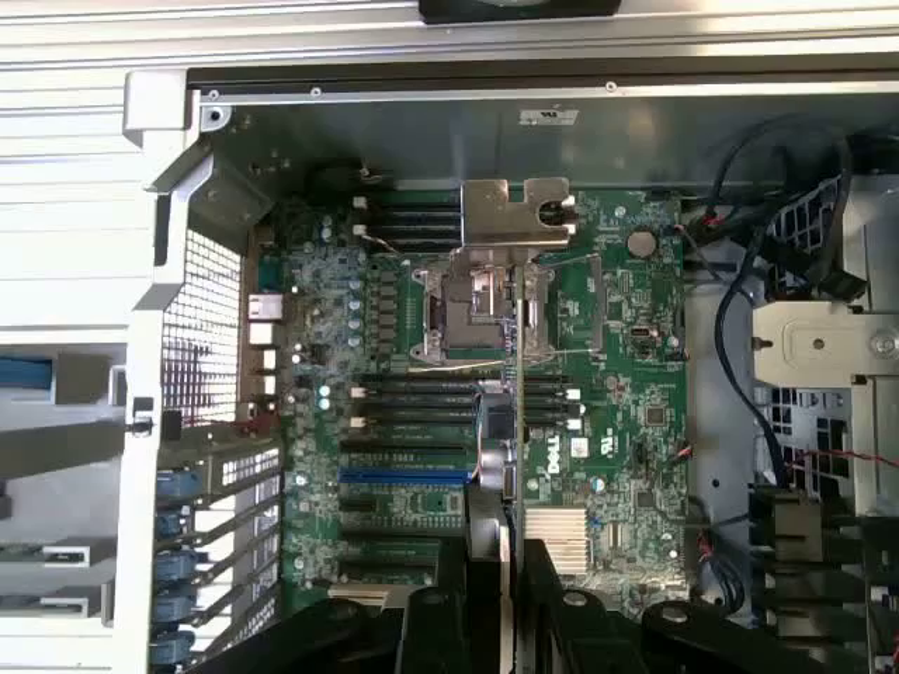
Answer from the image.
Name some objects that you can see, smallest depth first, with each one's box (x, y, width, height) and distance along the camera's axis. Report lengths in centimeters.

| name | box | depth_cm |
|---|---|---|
| blue expansion slot | [149, 630, 46, 36] | 26.8 |
| blue expansion slot | [152, 588, 45, 35] | 27.0 |
| blue expansion slot | [156, 470, 45, 28] | 27.3 |
| blue expansion slot | [153, 550, 45, 31] | 27.3 |
| blue expansion slot | [155, 511, 28, 28] | 27.7 |
| black cable | [714, 219, 74, 268] | 33.7 |
| black cable | [705, 553, 41, 62] | 35.9 |
| blue expansion slot | [339, 468, 132, 18] | 39.1 |
| green computer motherboard | [264, 190, 424, 428] | 39.4 |

